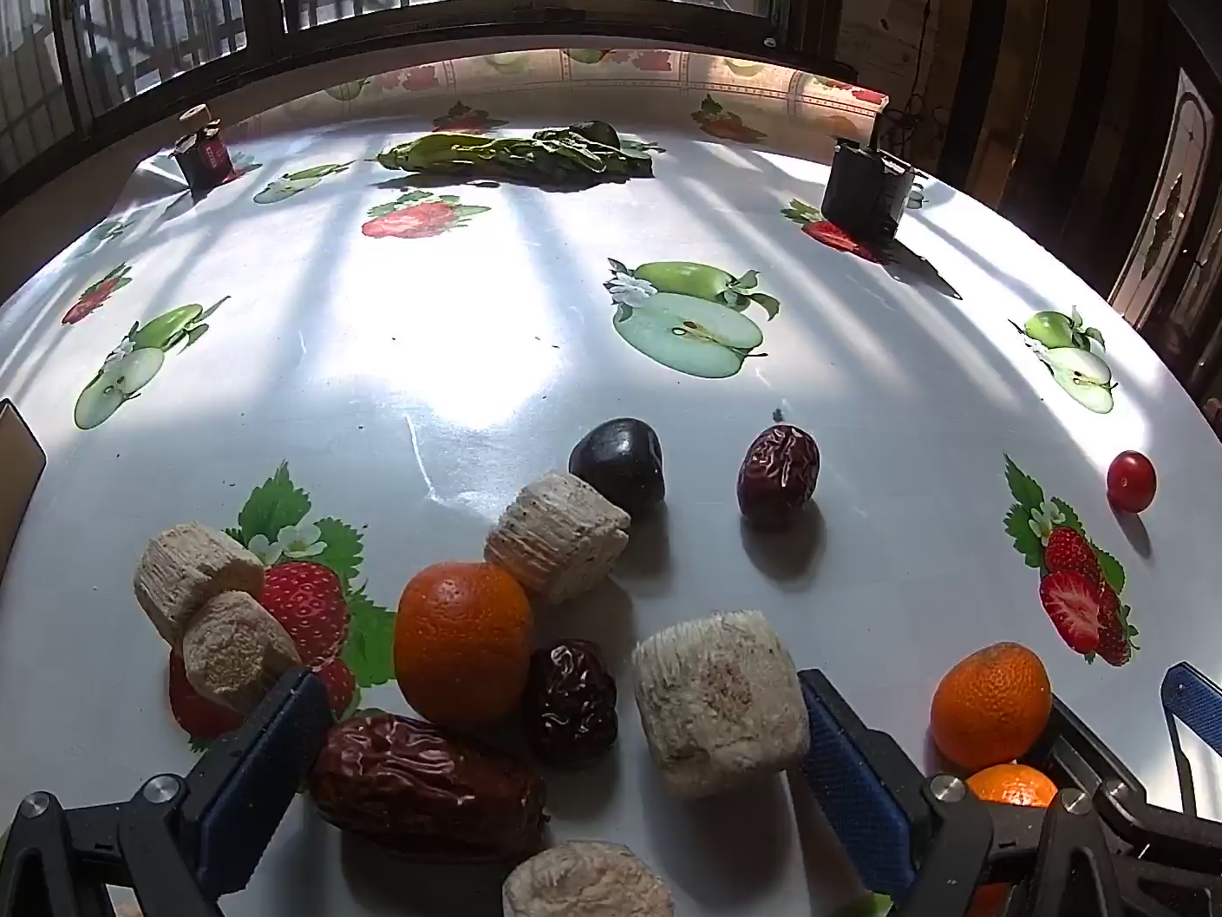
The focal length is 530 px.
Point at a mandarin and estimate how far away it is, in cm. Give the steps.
Pixel: (463, 627)
Edge pixels: (452, 726), (471, 562)
Size in pixels = √((471 - 452)² + (726 - 562)²) = 165 px
Actual size ≈ 3.1 cm
Depth = focal length × actual size / size in pixels = 530 × 3.1 / 165 = 10.0 cm
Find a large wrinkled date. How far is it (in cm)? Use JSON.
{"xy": [425, 791], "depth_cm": 7.8}
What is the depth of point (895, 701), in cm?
10.7
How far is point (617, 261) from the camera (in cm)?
22.5
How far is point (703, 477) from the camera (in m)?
0.148
